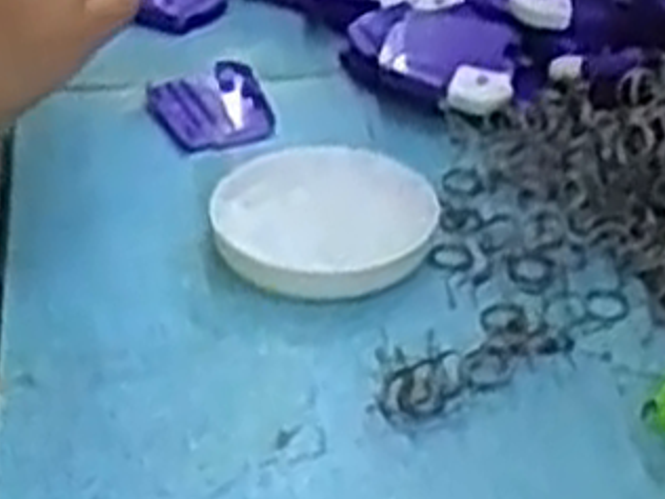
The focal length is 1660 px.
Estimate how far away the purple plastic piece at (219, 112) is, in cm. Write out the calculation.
Endpoints: (156, 122), (260, 84)
Actual size ≈ 5.2 cm
Apparent size = sqrt((260 - 156)^2 + (122 - 84)^2) = 111 px
Depth = focal length * actual size / apparent size = 1660 * 5.2 / 111 = 77.8 cm
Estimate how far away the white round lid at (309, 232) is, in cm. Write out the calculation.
Endpoints: (208, 219), (440, 219)
Actual size ≈ 9.5 cm
Apparent size = 440 - 208 = 232 px
Depth = focal length * actual size / apparent size = 1660 * 9.5 / 232 = 68.0 cm
